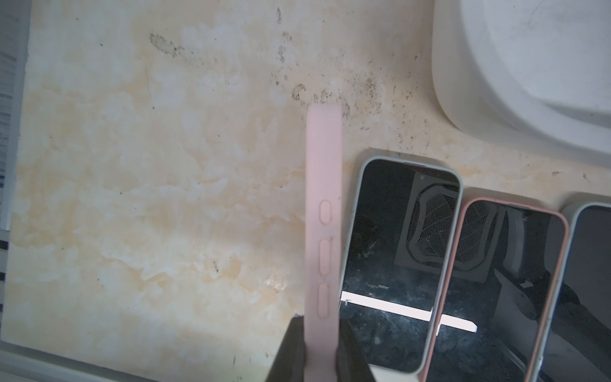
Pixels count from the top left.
How far off is the surface at (x=80, y=37) from whoever took this picture? Give it in cm. A rough figure will do.
Answer: approximately 17 cm
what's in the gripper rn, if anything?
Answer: a pink phone, held edge-on
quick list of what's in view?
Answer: several phones, a white rounded container, gripper fingertips, a marbled surface
Does the pink phone near (x=324, y=198) lie beyond 3 cm of the camera?
Answer: yes
Find which of the surface at (x=225, y=362) and the surface at (x=471, y=52) lies farther from the camera.
Answer: the surface at (x=225, y=362)
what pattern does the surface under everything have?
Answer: cream and tan marbling with some dark specks
From where this photo was taken, how far away is the surface at (x=357, y=172)? Give it in cm. A rough figure will do.
Answer: approximately 16 cm
